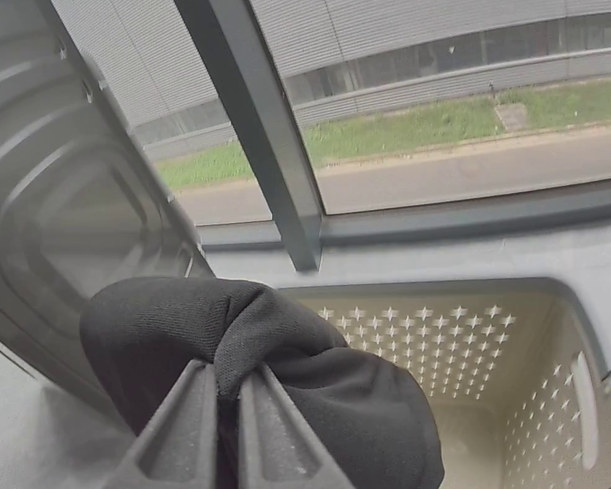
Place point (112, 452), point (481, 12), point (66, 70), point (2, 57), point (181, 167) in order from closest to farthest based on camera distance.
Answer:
point (2, 57) < point (66, 70) < point (481, 12) < point (112, 452) < point (181, 167)

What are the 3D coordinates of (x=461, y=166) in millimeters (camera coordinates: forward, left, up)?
(718, -365, 165)

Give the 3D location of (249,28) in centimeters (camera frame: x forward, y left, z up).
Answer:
(52.7, 9.1, 41.4)

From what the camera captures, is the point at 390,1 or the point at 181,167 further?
the point at 181,167

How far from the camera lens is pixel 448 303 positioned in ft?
1.215

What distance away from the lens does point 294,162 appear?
72.6 centimetres

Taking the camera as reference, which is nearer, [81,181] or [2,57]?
[2,57]

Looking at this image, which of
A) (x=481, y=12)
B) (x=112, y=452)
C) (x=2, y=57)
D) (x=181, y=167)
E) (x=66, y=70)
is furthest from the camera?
(x=181, y=167)

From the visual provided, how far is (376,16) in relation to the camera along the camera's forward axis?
498 mm

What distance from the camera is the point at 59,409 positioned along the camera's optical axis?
2.278 feet

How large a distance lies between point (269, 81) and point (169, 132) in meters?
0.315

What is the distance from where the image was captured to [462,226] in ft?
2.518

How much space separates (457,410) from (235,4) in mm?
834

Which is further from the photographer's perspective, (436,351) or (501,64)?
(501,64)

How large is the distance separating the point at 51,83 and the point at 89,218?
0.219 meters

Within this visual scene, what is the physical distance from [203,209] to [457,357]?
79.0 cm

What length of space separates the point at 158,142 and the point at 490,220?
86.2 centimetres

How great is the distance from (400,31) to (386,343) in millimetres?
520

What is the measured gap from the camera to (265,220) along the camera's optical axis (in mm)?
948

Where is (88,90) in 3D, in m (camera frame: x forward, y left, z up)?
(0.397, 0.342, 0.244)

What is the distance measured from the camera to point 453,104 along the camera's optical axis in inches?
24.06

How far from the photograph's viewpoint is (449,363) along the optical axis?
459mm

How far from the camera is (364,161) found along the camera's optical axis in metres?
0.755
